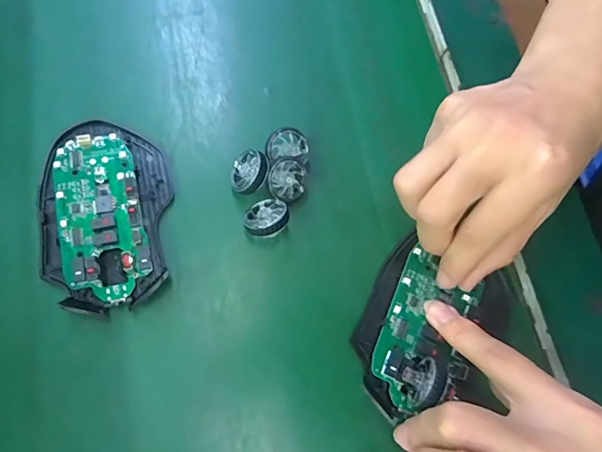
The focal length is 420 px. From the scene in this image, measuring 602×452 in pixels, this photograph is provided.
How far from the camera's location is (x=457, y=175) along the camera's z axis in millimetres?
200

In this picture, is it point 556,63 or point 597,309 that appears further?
point 597,309

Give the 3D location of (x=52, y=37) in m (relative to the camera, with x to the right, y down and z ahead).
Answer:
(-0.168, -0.126, 0.274)

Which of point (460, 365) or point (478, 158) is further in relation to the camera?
point (460, 365)

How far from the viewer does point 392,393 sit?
22.7 centimetres

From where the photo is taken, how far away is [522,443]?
0.170 meters

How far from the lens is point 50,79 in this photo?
0.270m

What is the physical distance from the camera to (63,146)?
239mm

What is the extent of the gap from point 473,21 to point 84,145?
280 millimetres

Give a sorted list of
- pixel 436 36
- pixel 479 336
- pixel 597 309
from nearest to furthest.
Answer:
pixel 479 336 → pixel 597 309 → pixel 436 36

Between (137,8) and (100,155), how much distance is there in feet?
0.400

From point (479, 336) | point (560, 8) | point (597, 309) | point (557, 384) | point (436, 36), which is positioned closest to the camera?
point (557, 384)

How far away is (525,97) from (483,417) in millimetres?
148

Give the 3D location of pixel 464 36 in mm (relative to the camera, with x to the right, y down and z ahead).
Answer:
(113, -132, 313)

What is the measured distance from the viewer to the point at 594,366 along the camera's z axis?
0.269 metres

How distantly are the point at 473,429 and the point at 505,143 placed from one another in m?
0.121

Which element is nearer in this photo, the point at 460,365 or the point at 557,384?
the point at 557,384

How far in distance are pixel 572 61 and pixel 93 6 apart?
29.4 cm

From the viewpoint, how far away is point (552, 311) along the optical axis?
0.281m

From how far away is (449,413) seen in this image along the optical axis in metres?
0.177

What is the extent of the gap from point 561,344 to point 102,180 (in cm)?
29.7

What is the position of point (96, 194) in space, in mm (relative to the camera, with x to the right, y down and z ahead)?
(-117, -18, 232)

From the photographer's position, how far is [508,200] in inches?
7.80
